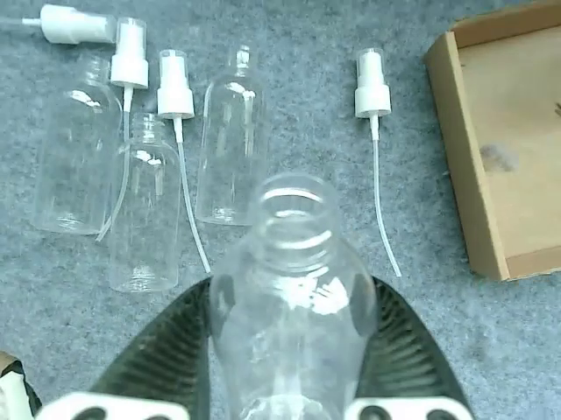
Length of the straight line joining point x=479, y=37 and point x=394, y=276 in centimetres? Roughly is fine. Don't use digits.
sixteen centimetres
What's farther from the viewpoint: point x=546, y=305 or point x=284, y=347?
point x=546, y=305
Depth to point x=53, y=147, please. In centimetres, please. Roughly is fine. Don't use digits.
twenty-seven centimetres
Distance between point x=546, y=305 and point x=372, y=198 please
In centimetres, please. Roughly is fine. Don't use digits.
fourteen centimetres
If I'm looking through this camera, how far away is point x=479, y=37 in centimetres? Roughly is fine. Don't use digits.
twenty-five centimetres
